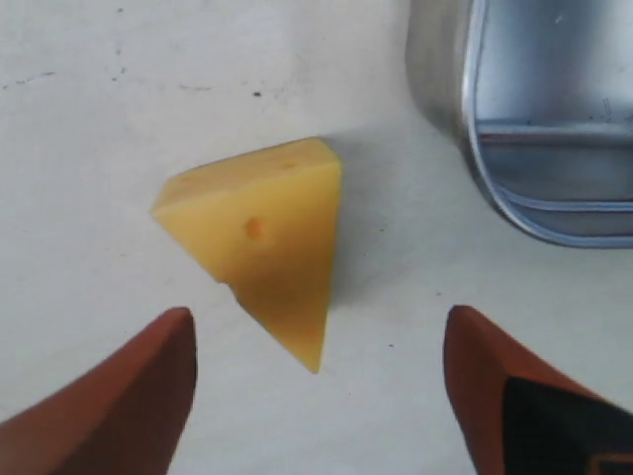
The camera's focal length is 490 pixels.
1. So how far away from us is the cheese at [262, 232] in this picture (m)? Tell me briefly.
0.128 m or so.
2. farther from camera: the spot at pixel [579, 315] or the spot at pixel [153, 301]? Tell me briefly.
The spot at pixel [579, 315] sits farther back.
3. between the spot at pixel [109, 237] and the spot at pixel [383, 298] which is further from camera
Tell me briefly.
That would be the spot at pixel [383, 298].
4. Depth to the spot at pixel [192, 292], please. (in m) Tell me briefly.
Its depth is about 0.166 m.
